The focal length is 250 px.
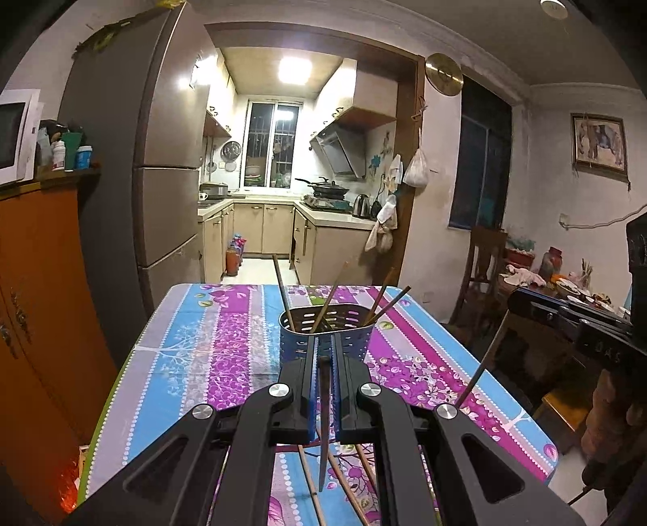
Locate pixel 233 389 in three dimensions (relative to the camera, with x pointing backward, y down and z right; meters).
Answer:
(-0.374, 0.194, -0.151)

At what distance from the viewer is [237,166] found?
313.4 centimetres

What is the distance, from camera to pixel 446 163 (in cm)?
148.8

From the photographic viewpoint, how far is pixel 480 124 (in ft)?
4.935

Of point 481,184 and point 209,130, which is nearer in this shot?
point 481,184

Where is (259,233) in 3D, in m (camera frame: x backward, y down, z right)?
(-3.155, -0.547, -0.830)

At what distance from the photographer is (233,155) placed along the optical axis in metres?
3.059

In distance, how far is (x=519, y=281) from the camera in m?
1.059

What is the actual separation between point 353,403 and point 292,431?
0.023 metres

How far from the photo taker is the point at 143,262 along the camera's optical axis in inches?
28.07

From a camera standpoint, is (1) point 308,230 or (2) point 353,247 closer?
(2) point 353,247

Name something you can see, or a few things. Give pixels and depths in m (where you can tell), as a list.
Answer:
- table (194, 348): 0.450 m
- dark chopstick (324, 421)
- blue perforated utensil holder (326, 334)

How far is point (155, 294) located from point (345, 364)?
0.936m

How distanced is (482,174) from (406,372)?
6.573 feet

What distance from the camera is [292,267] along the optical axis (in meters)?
3.078

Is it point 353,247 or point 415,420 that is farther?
point 353,247

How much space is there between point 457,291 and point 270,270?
6.876ft

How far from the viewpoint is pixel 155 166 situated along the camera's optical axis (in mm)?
668
